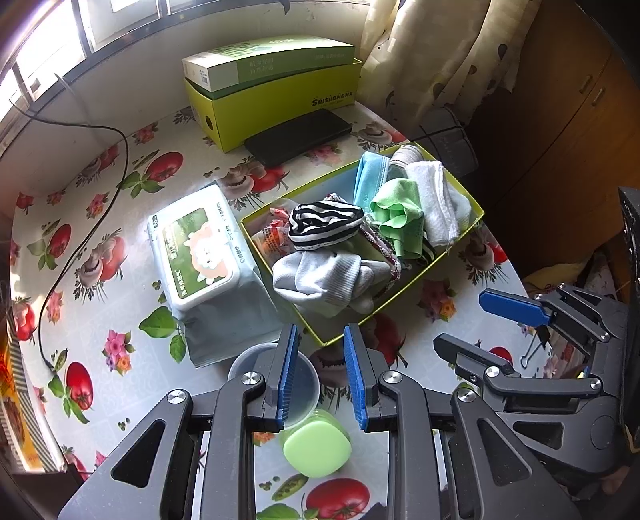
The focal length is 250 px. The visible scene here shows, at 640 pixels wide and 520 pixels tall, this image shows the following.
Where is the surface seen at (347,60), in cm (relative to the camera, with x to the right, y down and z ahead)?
(4.7, -33.9, 29.3)

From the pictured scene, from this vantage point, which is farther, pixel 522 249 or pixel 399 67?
pixel 522 249

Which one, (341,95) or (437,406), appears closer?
(437,406)

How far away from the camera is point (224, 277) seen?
0.19 metres

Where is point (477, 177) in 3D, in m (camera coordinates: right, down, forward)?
(0.637, -0.363, 0.786)

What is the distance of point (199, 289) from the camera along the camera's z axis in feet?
0.59

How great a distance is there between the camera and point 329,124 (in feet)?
1.15

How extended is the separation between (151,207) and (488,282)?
48.1 cm

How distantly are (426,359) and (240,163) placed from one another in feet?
1.15

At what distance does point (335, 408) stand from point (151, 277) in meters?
0.25

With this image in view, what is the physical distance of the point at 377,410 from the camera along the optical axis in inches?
2.74

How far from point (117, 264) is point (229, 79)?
0.912 ft

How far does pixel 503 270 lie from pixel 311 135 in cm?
35.5

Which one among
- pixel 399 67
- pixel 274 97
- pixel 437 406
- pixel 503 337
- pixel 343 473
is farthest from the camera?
pixel 399 67

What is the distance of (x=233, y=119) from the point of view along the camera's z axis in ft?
0.92

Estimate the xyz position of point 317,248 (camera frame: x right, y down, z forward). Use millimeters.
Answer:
(-1, -17, 212)

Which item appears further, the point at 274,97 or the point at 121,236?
the point at 274,97

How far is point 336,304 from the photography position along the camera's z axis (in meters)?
0.20

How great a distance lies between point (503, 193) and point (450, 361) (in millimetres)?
948

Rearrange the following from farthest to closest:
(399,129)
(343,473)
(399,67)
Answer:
(399,129), (399,67), (343,473)

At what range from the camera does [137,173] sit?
0.995 ft

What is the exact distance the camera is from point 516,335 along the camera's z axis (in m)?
0.26

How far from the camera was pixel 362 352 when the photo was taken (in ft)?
0.32
